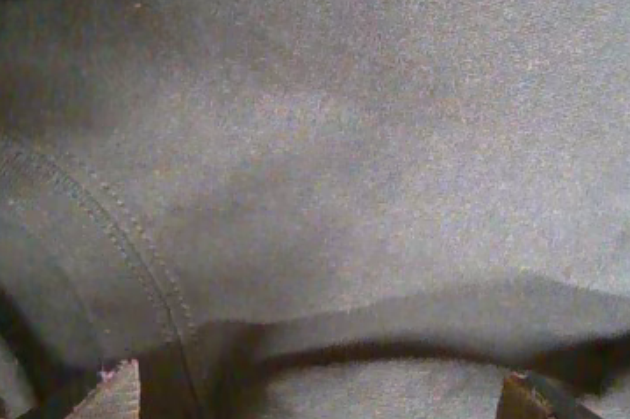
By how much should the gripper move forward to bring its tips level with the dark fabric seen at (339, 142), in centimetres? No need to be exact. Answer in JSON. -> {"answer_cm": 8}
